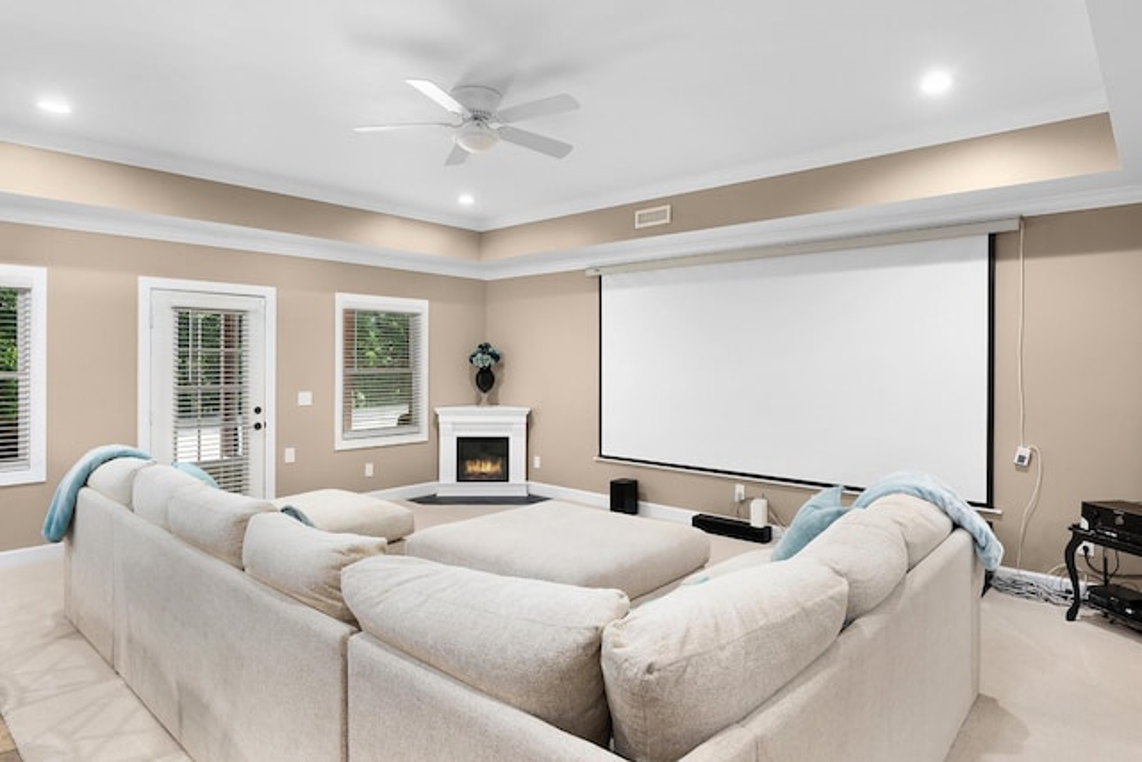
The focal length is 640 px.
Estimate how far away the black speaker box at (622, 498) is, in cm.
593.8
